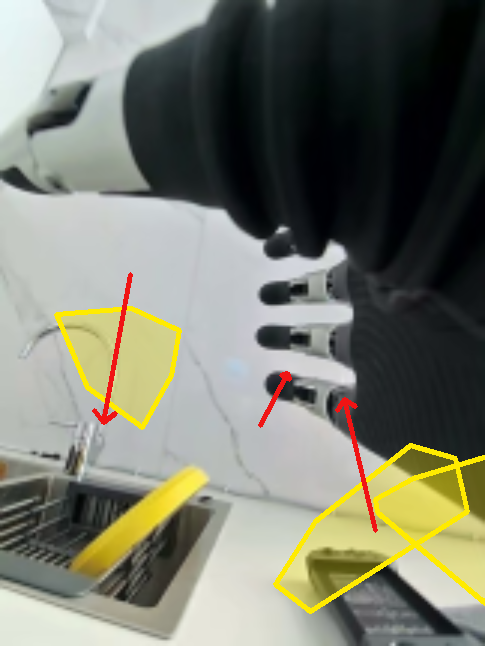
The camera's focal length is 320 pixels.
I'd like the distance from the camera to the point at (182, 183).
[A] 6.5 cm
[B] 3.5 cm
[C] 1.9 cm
A
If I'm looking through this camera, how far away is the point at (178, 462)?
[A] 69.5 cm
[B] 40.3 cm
A
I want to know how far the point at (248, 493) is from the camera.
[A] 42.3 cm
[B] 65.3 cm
B
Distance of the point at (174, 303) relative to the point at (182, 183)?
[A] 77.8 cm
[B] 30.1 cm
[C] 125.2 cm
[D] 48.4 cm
A
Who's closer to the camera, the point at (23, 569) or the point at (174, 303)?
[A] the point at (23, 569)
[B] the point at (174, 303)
A
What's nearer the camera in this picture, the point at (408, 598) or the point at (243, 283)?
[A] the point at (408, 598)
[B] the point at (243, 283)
A
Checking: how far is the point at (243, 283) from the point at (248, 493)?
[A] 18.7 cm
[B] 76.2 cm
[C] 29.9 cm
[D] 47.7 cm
D
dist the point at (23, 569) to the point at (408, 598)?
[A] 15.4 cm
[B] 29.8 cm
B
